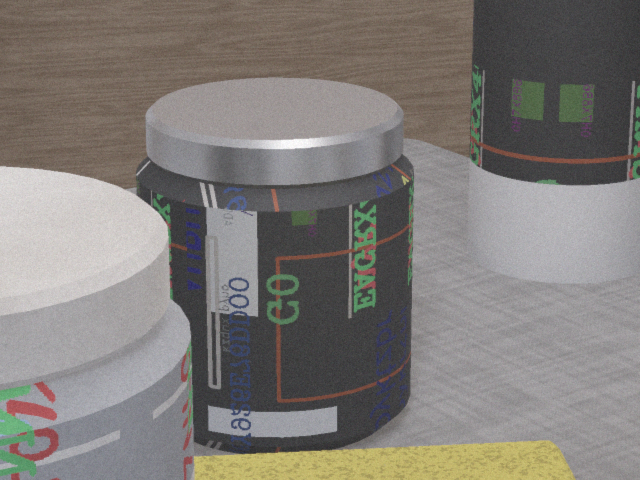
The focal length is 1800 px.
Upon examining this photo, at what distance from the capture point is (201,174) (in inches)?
20.90

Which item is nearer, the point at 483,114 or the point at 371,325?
the point at 371,325

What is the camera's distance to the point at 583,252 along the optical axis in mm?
698

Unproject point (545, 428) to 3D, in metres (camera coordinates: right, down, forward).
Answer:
(0.072, 0.060, 0.576)

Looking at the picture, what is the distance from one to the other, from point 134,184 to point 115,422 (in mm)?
2861

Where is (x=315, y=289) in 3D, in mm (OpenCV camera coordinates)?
(-1, 15, 535)

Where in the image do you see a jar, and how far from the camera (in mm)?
(287,257), 530 mm

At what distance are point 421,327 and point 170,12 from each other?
8.008ft

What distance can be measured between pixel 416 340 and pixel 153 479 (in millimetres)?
357

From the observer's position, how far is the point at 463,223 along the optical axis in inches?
30.39

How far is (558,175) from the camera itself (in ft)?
2.257

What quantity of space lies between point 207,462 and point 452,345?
6.79 inches

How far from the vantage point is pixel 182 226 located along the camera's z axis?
53.6cm

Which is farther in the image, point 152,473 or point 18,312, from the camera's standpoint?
point 152,473

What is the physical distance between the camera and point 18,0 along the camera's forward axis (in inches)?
117.43

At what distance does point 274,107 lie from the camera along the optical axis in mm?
559

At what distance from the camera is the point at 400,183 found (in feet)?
1.798

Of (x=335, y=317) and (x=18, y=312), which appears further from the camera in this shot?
(x=335, y=317)
